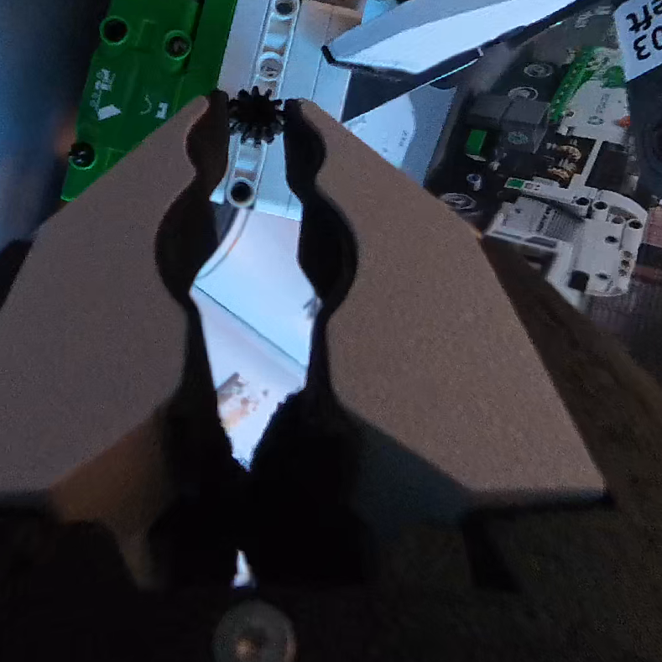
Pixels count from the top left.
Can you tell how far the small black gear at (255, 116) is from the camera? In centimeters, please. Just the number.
14.5
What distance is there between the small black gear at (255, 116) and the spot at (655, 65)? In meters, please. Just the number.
0.181
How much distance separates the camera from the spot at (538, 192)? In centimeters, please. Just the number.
49.0
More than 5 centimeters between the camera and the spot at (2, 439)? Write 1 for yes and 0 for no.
1
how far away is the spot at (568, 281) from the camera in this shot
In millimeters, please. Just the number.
473
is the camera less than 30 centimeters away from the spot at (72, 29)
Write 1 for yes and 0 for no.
1
